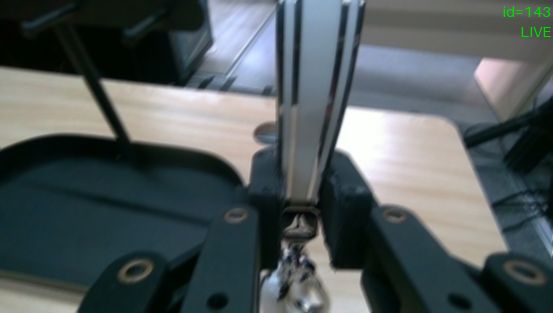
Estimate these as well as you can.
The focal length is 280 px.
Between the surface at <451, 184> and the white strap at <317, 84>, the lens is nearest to the white strap at <317, 84>.
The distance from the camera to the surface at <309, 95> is 2.8 in.
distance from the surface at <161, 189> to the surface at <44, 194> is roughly 4.9 in
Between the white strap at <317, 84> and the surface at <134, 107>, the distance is 16.5 in.
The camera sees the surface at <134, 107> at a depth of 16.6 in.
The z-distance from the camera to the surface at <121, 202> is 11.4 in.
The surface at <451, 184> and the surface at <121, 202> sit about 14.0 in from each other.
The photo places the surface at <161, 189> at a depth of 11.8 in.
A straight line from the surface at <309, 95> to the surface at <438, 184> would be 12.0 in long.
